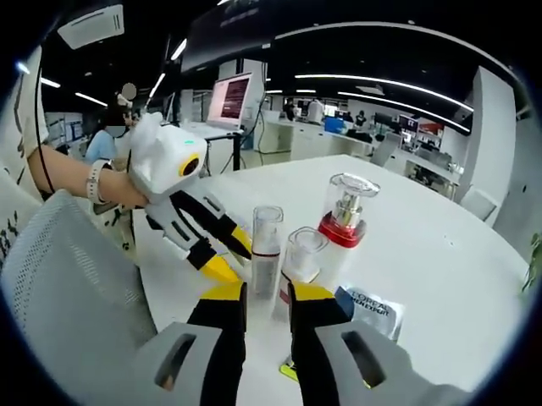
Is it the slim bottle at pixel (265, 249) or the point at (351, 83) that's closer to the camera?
The slim bottle at pixel (265, 249)
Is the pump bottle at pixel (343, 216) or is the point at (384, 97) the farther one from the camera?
The point at (384, 97)
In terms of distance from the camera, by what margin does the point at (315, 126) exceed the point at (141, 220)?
105.2 inches
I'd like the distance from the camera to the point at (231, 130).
25.1 inches
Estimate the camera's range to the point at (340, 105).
184.3 inches
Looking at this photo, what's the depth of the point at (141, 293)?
7.3 inches
